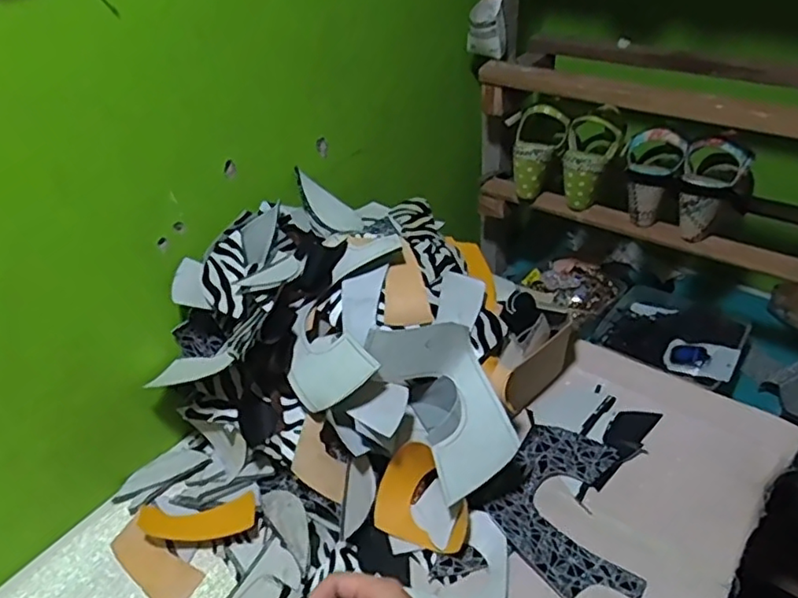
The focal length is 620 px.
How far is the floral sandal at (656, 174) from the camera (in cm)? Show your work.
Edge pixels: (675, 132), (632, 223)
True size ~ 14.4 cm
Apparent size = sqrt((675 - 632)**2 + (223 - 132)**2) = 101 px
Depth = focal length * true size / apparent size = 620 * 14.4 / 101 = 88.4 cm
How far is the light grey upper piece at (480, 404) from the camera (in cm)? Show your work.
Edge pixels: (375, 328), (464, 498)
True size ~ 20.0 cm
Apparent size = sqrt((464 - 375)**2 + (498 - 328)**2) = 192 px
Depth = focal length * true size / apparent size = 620 * 20.0 / 192 = 64.6 cm
